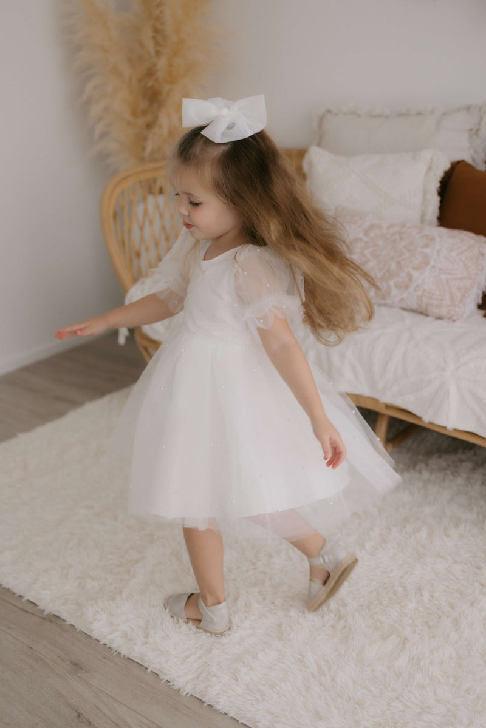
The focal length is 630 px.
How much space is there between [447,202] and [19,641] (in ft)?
5.11

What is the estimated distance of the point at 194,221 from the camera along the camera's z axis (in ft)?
3.43

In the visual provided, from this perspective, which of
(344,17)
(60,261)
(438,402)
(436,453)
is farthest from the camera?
(60,261)

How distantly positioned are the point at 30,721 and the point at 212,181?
3.03ft

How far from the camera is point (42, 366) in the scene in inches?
97.7

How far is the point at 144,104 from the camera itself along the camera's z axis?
92.5 inches

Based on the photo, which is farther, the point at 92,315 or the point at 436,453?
the point at 92,315

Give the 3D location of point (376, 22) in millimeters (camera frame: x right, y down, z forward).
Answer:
(438, -1119, 2043)

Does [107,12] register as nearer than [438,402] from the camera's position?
No

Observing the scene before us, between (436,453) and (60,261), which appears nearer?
(436,453)

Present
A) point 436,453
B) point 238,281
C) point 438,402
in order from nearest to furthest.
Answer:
point 238,281
point 438,402
point 436,453

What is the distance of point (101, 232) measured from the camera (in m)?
2.75

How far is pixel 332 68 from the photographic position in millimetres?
2195

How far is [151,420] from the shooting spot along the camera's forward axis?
112 centimetres

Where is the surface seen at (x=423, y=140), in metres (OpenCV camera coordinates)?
(0.56, -0.69, 1.93)

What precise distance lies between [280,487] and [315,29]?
1.79 m

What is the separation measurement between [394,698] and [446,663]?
0.40 feet

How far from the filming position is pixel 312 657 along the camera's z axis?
109 centimetres

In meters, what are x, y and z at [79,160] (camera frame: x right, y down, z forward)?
(-0.67, -0.84, 2.56)

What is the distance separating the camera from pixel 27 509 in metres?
1.54

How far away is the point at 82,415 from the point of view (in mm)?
2020

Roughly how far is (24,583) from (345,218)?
124 centimetres
